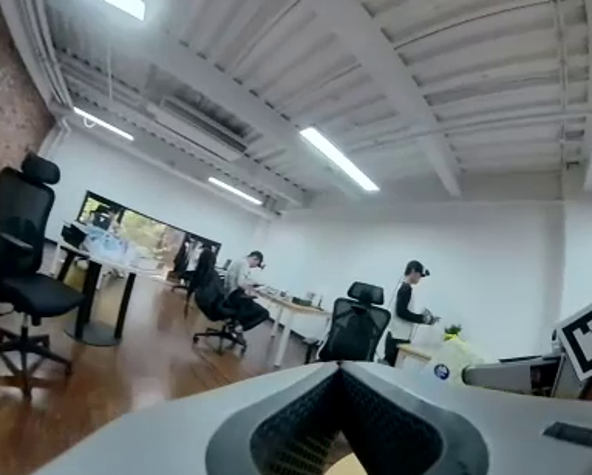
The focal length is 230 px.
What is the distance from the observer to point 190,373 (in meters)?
1.733

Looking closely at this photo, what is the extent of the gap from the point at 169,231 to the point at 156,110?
264.8cm

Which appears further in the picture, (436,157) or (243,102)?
(243,102)

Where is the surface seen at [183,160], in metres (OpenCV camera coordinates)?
(-2.221, -1.481, 4.375)

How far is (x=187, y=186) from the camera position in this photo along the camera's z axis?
4.750m

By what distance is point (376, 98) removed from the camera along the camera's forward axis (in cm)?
193.5

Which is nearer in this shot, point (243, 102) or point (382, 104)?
point (382, 104)

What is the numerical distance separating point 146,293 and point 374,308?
350.1 cm

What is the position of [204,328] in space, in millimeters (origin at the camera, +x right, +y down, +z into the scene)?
(-1221, 1181, 2956)

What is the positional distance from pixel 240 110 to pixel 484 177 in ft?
9.696

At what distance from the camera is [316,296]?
3.155m

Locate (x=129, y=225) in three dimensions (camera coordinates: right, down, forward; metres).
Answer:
(-3.335, -0.244, 4.337)

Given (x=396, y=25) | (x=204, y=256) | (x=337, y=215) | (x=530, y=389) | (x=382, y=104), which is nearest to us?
(x=530, y=389)

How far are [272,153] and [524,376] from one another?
3.948m

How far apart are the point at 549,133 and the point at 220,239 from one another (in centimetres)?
560.1

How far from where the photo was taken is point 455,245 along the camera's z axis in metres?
2.349

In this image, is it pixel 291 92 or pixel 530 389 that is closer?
pixel 530 389

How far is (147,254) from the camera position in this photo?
70.76 inches

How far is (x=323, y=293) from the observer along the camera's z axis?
3.758 metres

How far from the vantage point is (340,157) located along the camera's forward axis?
214.8 cm

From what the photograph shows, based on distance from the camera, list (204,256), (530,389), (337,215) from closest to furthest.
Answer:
(530,389) < (204,256) < (337,215)

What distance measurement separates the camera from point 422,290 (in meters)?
2.515

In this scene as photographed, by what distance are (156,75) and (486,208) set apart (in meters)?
4.357
